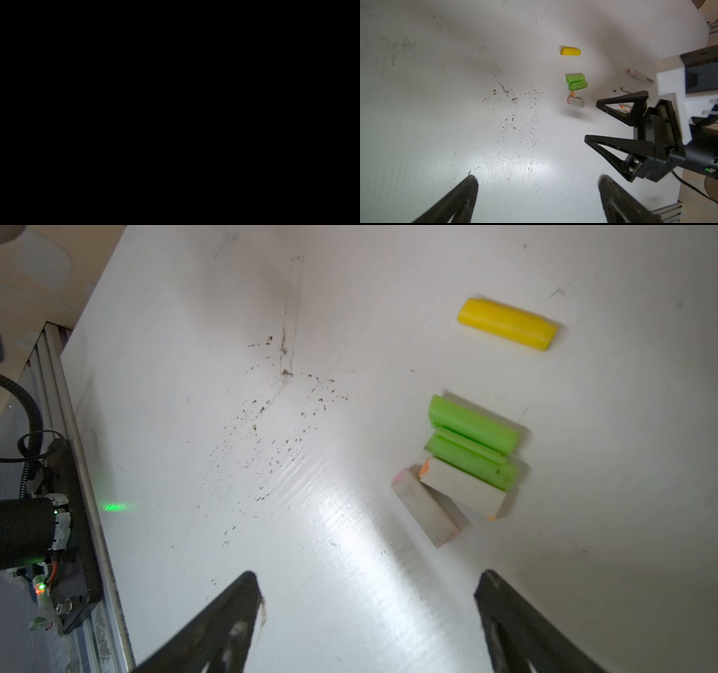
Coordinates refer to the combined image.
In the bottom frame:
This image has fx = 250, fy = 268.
Sideways adjustment for the yellow cap at column 506, row 324? Answer in a sentence. -> The lateral shift required before the jaws line up with the yellow cap at column 506, row 324 is 0.066m right.
Looking at the wrist camera feed, what's the up/down separation between the yellow cap at column 506, row 324 and the gripper's pointing line? Answer in a sentence. -> Seen from the wrist camera, the yellow cap at column 506, row 324 sits off the gripper axis vertically, at 0.081m up.
tcp to the yellow cap at column 506, row 324 along the approach axis, how far
Answer in a sentence. -> Only counting the approach direction, the yellow cap at column 506, row 324 is forward of the fingertip plane by 0.064m.
